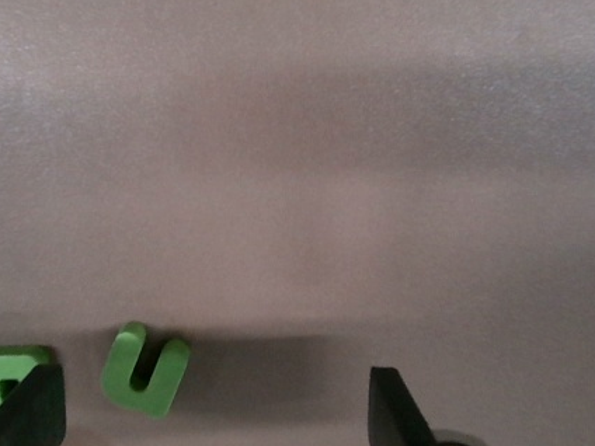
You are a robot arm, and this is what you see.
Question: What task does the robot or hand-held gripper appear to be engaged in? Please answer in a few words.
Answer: Manipulating letter-shaped pieces

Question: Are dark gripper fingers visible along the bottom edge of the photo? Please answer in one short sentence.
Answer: Yes, dark gripper fingers are visible along the bottom edge.

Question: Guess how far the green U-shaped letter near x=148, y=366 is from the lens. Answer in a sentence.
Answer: From where the picture was taken, the green U-shaped letter near x=148, y=366 is about 171mm away.

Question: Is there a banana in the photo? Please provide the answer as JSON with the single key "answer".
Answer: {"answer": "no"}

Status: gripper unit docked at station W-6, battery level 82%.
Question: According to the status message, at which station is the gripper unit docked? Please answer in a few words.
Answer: Station W-6

